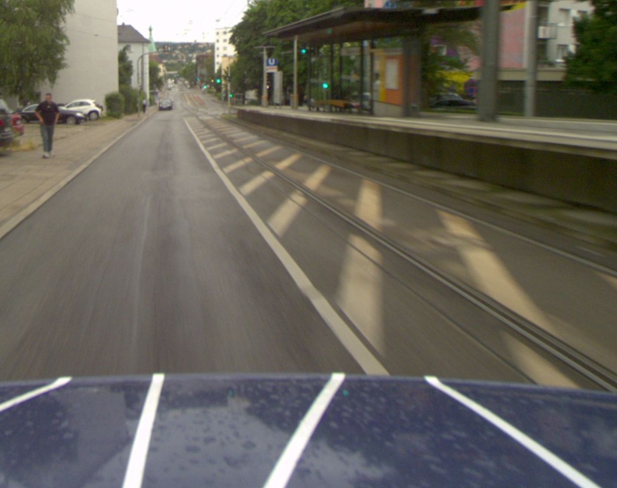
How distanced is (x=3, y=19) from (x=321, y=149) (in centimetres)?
2703

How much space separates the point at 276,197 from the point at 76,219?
562cm

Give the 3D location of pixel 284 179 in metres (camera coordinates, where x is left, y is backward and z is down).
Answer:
(0.73, -15.05, -1.71)

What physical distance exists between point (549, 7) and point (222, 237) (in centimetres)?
805

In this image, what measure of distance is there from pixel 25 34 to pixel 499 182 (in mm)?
33156

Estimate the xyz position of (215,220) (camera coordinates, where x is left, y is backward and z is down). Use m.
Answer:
(1.70, -9.70, -0.37)

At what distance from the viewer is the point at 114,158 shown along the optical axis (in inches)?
562

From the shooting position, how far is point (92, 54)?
4044cm

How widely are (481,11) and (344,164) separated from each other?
6024 millimetres

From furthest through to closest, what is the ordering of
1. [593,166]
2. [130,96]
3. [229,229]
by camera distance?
[130,96] > [593,166] > [229,229]

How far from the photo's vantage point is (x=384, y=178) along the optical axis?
13353 millimetres

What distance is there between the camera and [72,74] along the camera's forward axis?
40.2 metres

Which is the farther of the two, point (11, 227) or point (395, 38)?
point (395, 38)

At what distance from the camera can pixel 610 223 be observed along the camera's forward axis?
24.0 ft

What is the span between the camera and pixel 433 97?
34.0 meters

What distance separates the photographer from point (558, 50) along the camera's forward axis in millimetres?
43347

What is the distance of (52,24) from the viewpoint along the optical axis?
108 feet

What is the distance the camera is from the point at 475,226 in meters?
9.41

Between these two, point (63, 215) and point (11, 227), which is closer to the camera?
point (11, 227)

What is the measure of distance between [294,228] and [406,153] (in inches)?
182

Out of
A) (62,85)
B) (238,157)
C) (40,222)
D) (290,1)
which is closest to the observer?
(40,222)

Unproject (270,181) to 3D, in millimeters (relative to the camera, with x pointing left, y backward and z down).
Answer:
(1087, -14720, -1619)

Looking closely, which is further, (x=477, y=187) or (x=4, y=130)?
(x=4, y=130)
